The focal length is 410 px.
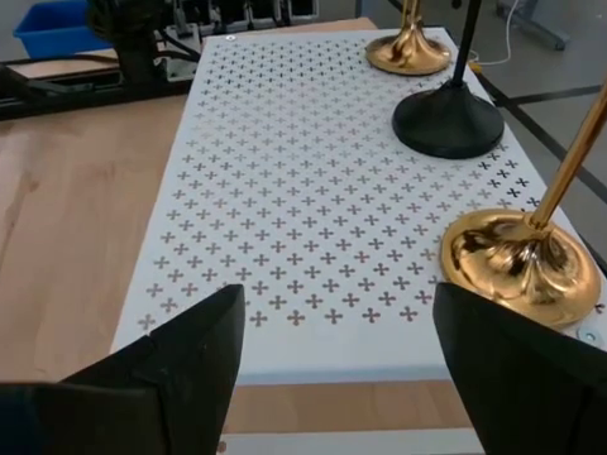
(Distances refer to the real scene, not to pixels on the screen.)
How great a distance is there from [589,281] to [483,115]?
125 mm

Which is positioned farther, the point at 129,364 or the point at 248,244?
the point at 248,244

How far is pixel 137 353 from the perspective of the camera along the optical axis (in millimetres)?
67

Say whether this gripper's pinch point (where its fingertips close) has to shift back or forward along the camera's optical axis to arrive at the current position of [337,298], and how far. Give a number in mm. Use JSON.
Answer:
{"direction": "forward", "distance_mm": 71}

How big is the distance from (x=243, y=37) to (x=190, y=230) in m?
0.24

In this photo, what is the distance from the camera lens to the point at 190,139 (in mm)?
265

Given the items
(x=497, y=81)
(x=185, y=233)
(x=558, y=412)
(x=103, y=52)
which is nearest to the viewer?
(x=558, y=412)

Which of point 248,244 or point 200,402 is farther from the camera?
point 248,244

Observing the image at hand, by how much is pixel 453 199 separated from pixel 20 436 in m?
0.22

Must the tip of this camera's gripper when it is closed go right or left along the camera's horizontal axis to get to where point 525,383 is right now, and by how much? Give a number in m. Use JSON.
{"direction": "right", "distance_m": 0.029}

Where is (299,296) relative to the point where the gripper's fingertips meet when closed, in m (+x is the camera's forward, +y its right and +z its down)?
(0.072, -0.012, 0.011)

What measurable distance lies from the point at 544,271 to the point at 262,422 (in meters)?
0.20

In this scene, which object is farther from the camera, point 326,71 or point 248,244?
point 326,71

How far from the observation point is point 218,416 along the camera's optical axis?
0.08 metres

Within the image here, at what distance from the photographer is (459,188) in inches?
8.95

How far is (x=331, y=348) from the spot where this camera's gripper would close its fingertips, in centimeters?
6.2

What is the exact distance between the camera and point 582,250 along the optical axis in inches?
7.19

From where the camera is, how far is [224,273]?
191 millimetres

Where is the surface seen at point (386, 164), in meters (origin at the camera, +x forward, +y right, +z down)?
(0.243, 0.049, -0.037)

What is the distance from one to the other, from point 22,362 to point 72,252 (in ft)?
0.36

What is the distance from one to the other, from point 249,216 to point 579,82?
252.5cm

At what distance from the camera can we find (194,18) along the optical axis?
6.473ft

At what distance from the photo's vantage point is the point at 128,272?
36.4 centimetres

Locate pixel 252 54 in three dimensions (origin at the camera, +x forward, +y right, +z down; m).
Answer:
(0.347, -0.044, -0.146)

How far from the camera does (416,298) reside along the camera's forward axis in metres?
0.18

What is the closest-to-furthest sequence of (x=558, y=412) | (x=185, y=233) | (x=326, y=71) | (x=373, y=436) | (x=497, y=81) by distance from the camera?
1. (x=558, y=412)
2. (x=185, y=233)
3. (x=373, y=436)
4. (x=326, y=71)
5. (x=497, y=81)

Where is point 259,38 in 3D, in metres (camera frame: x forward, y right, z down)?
(0.370, -0.040, -0.171)
